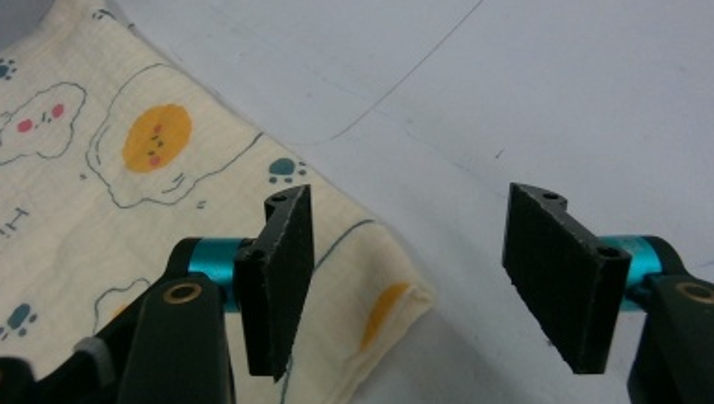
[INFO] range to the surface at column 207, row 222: 0.165 meters
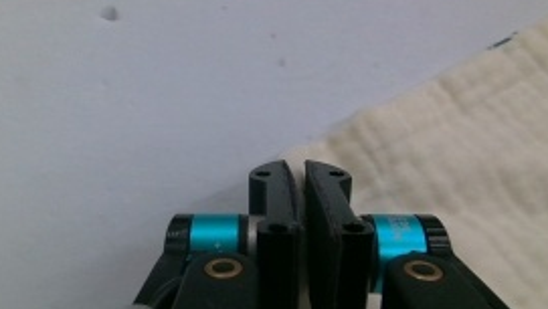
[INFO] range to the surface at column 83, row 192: 0.110 meters
